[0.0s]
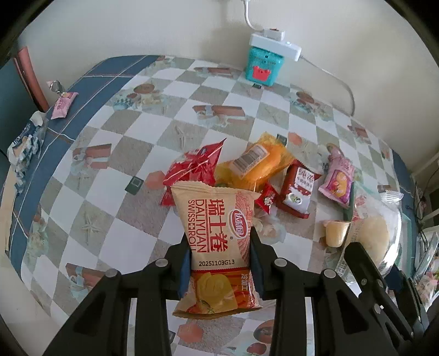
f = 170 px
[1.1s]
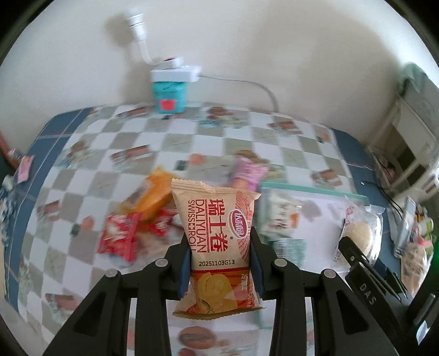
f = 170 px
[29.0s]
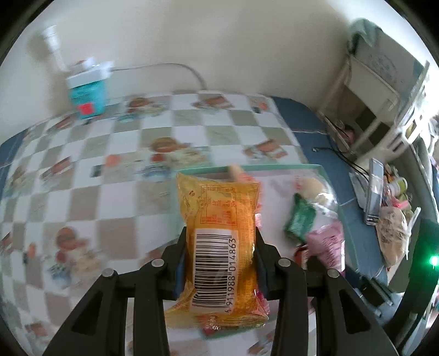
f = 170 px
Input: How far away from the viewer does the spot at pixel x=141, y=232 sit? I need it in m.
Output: 0.216 meters.
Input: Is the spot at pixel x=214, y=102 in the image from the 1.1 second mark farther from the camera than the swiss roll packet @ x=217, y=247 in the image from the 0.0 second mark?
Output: Yes.
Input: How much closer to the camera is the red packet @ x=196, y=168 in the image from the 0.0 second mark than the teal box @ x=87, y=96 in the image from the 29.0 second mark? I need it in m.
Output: 0.059 meters.
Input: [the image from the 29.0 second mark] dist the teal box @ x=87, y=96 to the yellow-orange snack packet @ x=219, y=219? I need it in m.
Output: 0.403 meters.
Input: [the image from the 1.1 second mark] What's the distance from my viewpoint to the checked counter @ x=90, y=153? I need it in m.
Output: 0.316 meters.
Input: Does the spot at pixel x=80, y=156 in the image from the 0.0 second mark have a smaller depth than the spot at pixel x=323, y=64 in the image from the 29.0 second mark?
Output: Yes.
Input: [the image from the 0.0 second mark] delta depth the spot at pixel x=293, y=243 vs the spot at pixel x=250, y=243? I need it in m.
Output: 0.104 meters.
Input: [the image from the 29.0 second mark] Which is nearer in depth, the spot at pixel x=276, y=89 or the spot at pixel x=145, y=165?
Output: The spot at pixel x=145, y=165.
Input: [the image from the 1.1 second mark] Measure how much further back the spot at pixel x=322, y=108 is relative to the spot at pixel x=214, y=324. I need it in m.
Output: 0.253 meters.
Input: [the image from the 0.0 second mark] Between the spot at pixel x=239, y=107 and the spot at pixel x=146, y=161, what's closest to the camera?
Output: The spot at pixel x=146, y=161.
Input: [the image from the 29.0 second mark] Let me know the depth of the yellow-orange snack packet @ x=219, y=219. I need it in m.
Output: 0.094 meters.
